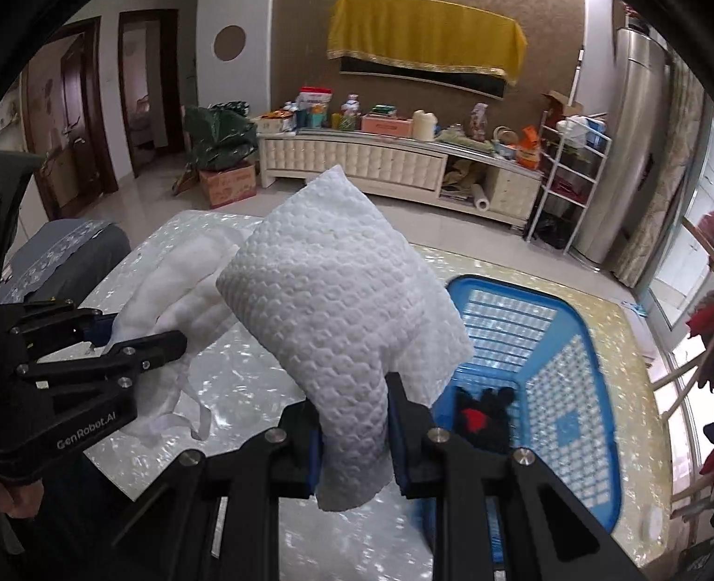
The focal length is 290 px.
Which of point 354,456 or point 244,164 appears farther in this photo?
point 244,164

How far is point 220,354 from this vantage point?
1.045 feet

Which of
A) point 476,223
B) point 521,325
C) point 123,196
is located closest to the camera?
point 521,325

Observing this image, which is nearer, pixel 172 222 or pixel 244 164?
pixel 172 222

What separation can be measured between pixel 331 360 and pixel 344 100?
73.10 inches

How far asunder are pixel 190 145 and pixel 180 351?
2.092 meters

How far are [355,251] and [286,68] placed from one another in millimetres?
2048

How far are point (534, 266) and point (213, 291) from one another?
1.515 m

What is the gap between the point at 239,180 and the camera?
4.826ft

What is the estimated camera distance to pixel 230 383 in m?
0.291

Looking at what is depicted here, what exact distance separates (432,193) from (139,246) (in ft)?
4.691

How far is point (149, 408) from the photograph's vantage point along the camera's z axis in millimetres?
111

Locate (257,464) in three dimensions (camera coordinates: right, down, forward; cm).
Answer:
(-2.5, 4.2, 5.8)

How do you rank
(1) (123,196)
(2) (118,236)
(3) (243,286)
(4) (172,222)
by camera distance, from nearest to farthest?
(3) (243,286) < (4) (172,222) < (2) (118,236) < (1) (123,196)

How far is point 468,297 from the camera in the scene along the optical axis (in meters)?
0.272

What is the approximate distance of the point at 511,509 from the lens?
0.045 meters

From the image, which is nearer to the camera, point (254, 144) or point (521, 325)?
point (521, 325)

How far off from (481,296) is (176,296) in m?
0.264

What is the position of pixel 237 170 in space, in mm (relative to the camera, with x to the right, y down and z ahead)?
(-683, -696, 1432)

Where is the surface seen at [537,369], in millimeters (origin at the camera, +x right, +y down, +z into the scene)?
(221, 93, 288)

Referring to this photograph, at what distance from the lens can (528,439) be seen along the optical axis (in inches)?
9.76

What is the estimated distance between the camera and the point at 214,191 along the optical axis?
4.652ft

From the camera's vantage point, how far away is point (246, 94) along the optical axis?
5.128 feet
